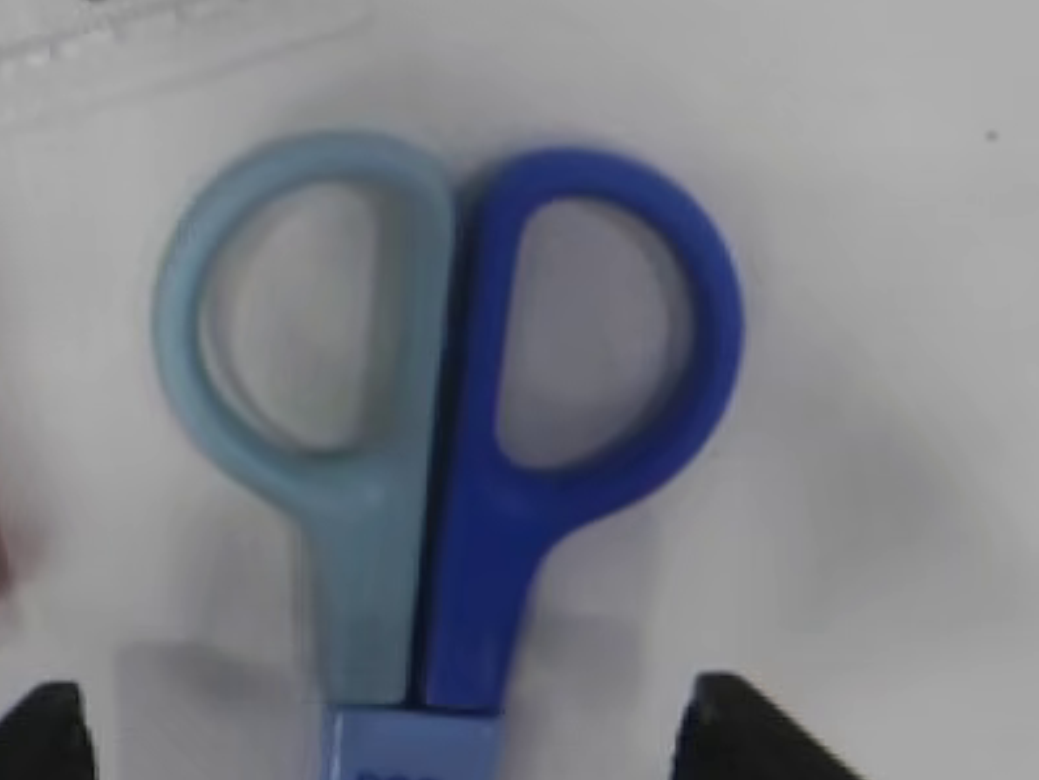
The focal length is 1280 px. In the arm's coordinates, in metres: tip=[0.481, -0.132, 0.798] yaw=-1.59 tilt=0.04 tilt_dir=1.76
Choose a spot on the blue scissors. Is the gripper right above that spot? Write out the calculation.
Blue scissors: at (427, 532)
Spot straight below the gripper: (378, 680)
Offset right in the picture ≈ 0.005 m
Offset up in the picture ≈ 0.014 m
Picture right, in the arm's axes = (cos(yaw), sin(yaw)) = (cos(-1.59), sin(-1.59)) = (-0.019, -1.000)
Picture up, in the arm's axes = (-sin(yaw), cos(yaw)) = (1.000, -0.019)
Move = offset right × picture right + offset up × picture up = 0.005 × (-0.019, -1.000) + 0.014 × (1.000, -0.019) = (0.014, -0.005) m
New position = tip + move = (0.481, -0.132) + (0.014, -0.005) = (0.495, -0.137) m
Distance to move = √(0.014² + (-0.005)²) = 0.015 m
Lined up (within 0.02 m)? 0.015 < 0.02, so yes
